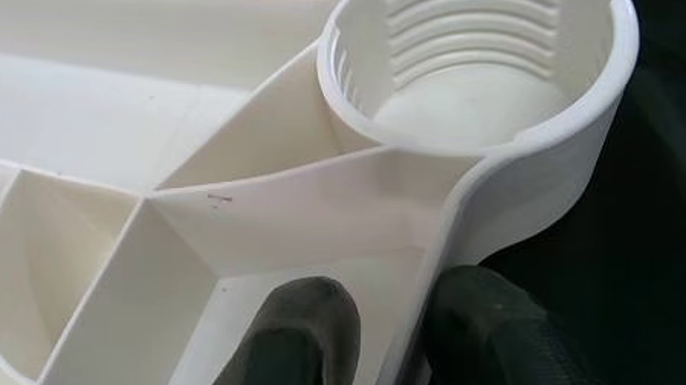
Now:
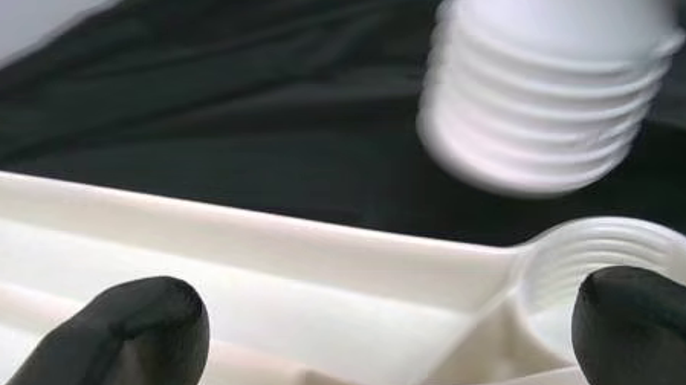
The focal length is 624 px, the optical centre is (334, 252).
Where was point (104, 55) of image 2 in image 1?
out of view
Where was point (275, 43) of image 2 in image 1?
out of view
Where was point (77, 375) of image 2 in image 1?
on the gripper
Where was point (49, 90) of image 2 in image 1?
out of view
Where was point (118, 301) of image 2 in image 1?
on the gripper
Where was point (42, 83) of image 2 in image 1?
out of view
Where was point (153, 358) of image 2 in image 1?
on the gripper
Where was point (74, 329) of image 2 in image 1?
on the gripper
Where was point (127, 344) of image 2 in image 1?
on the gripper
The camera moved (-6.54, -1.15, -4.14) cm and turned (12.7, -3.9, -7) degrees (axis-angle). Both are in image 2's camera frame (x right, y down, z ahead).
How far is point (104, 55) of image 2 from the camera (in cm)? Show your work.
Match in image 1: out of view, so can't triangulate
Depth: about 38.3 cm
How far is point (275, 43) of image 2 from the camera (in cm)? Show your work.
Match in image 1: out of view, so can't triangulate
Depth: about 36.2 cm
